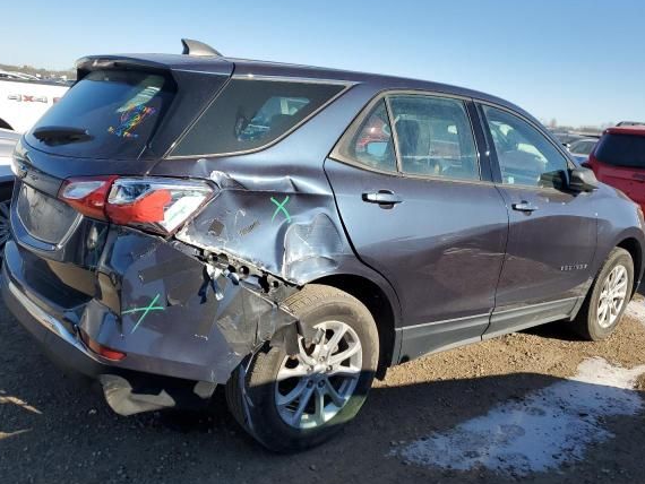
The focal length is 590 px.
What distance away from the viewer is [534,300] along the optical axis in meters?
4.08

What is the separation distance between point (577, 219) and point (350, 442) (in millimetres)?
2326

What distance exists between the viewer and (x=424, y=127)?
3.40 m

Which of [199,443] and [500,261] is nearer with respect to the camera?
[199,443]

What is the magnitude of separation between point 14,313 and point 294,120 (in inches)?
65.6

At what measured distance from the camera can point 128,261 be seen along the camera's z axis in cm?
234

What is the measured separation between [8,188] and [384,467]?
420 cm

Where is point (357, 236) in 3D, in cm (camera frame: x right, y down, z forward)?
(17, -2, 287)

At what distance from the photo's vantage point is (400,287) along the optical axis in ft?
10.2

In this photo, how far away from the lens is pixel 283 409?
2.89 metres

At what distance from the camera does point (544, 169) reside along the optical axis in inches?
162

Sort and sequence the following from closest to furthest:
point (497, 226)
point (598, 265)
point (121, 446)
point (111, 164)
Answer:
point (111, 164)
point (121, 446)
point (497, 226)
point (598, 265)

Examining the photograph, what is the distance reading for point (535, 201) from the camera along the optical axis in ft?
12.7

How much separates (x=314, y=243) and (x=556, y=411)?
2098 millimetres

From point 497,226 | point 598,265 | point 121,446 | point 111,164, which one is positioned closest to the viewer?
point 111,164

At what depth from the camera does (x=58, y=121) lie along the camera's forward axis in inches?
117

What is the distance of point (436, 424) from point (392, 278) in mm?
983

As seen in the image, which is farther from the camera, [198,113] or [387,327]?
[387,327]

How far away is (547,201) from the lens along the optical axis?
3955 mm

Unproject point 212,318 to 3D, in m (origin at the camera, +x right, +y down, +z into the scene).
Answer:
(-0.47, 0.32, 2.49)

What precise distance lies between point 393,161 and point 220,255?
3.78ft

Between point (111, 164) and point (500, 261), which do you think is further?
point (500, 261)

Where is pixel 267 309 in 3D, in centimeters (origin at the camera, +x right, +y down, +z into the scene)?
(-24, 30, 262)
